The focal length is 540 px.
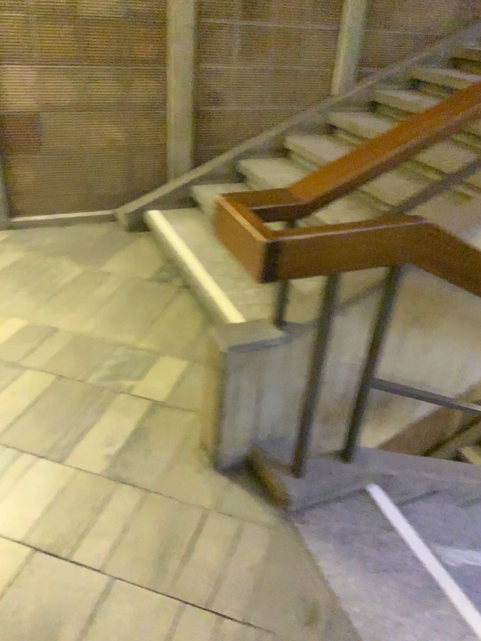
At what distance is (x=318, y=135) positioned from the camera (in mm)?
3637

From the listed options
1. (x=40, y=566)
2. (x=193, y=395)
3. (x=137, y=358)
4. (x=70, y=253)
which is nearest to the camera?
(x=40, y=566)

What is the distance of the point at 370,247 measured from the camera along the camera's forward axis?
133 cm

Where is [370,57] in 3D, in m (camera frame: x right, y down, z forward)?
(0.92, -1.80, 3.78)

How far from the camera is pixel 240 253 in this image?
141cm

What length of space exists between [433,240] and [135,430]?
3.99 ft

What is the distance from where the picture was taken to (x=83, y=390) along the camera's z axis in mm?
2123

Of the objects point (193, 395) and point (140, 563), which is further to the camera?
point (193, 395)

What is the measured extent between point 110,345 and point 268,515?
3.60 feet

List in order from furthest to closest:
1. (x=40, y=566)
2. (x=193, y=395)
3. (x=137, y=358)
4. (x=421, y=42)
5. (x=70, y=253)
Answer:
(x=421, y=42), (x=70, y=253), (x=137, y=358), (x=193, y=395), (x=40, y=566)

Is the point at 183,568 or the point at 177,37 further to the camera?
the point at 177,37

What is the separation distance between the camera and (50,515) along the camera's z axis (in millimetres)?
1616

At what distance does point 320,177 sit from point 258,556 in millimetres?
1084

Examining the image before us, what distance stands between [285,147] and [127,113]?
41.3 inches

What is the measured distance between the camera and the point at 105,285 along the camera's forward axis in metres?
2.87

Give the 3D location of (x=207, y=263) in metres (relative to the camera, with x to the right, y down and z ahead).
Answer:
(-0.17, -0.27, 2.87)

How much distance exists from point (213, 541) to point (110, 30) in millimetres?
2801

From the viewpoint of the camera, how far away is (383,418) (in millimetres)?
2027

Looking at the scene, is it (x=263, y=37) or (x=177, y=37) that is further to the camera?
(x=263, y=37)

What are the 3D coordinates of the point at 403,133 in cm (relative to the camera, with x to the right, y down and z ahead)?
(46, -51, 150)

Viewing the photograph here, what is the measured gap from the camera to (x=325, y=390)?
1878 mm

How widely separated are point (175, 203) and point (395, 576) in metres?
2.71

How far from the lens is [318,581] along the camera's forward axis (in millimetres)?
1491
